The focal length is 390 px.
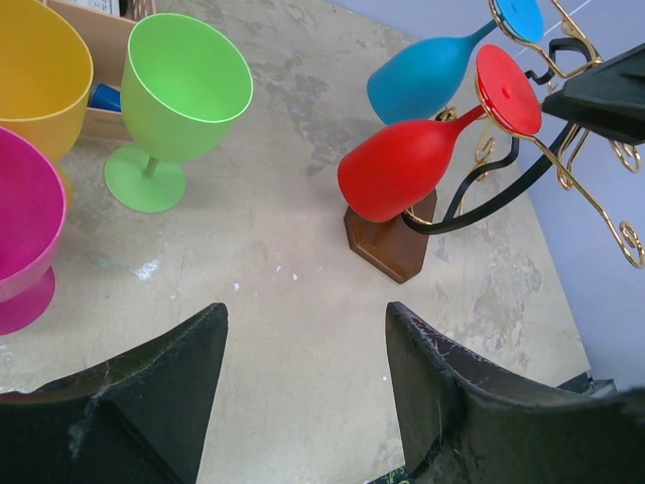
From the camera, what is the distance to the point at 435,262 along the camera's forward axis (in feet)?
1.949

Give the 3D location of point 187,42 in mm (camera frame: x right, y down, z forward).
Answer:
(-101, -146, 280)

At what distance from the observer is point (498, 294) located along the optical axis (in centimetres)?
65.9

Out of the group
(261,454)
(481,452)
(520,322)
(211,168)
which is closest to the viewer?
(481,452)

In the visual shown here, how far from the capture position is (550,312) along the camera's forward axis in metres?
0.739

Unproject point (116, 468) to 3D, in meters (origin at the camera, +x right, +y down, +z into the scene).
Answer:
(-0.037, 0.040, 0.069)

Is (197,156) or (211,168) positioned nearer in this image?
(197,156)

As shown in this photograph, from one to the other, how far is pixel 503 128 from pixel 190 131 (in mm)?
216

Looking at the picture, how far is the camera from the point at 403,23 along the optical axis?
749mm

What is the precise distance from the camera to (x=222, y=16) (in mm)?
512

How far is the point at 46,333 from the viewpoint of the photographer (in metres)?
0.301

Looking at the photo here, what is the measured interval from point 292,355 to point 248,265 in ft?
0.347

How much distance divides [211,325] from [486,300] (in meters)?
0.591

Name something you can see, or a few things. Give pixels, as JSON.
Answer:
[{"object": "red glass", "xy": [393, 171]}]

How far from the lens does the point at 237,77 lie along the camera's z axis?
29.0 cm

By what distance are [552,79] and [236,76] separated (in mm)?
337

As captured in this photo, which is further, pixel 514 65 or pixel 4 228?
pixel 514 65

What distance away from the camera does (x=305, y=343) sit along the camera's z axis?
427 millimetres
